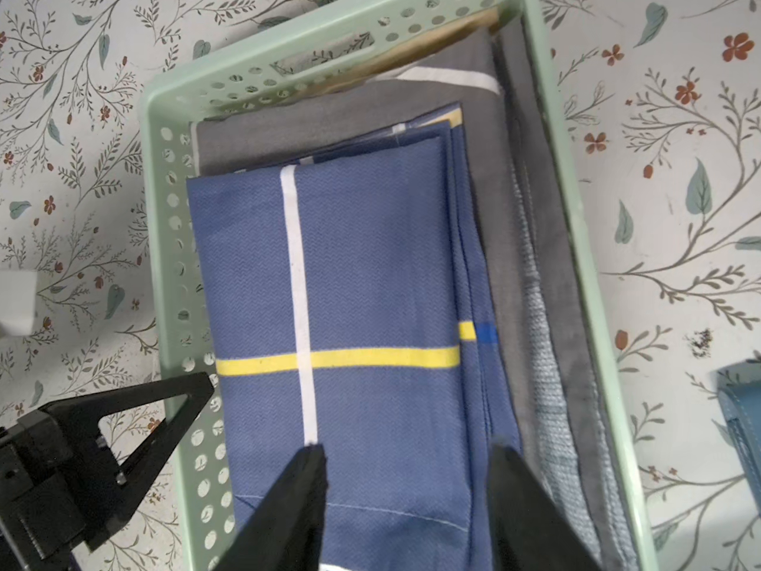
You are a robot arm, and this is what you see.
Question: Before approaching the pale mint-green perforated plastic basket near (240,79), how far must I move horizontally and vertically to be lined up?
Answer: 11.6 centimetres left, 6.0 centimetres up

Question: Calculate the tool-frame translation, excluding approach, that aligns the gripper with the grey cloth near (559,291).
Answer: 7.5 centimetres right, 2.5 centimetres down

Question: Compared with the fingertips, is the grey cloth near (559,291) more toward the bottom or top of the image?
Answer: top

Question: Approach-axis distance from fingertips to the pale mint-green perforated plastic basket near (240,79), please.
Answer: 21.7 centimetres

